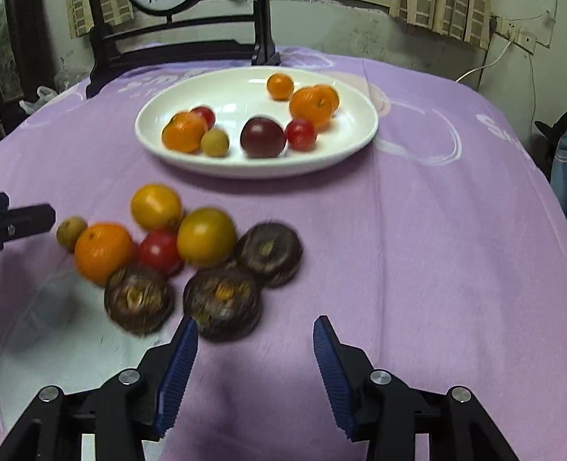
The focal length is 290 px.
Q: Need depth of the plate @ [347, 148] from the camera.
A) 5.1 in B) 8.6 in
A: B)
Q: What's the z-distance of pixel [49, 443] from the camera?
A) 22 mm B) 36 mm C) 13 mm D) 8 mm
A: B)
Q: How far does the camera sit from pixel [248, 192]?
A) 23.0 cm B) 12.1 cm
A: A)
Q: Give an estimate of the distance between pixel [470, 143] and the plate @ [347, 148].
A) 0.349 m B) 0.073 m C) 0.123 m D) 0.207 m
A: D)
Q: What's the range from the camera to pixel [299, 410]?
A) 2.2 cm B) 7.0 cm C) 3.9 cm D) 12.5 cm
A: D)
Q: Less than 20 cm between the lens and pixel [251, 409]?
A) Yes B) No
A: A)
